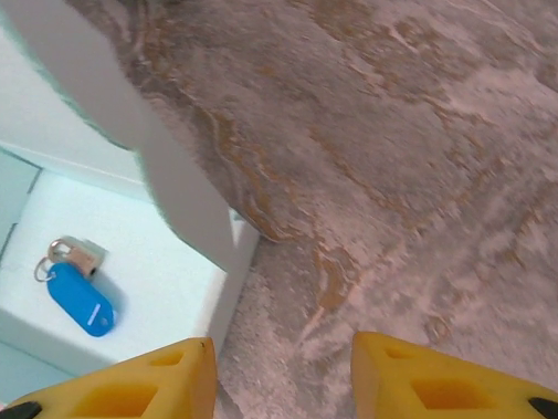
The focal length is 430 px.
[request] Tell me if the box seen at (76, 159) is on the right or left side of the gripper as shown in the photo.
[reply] left
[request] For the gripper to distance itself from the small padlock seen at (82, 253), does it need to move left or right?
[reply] right
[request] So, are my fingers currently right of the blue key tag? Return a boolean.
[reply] true
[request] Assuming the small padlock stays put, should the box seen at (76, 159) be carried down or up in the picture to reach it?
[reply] down
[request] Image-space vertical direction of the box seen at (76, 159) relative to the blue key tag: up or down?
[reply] up
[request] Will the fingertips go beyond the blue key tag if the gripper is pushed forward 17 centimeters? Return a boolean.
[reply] true
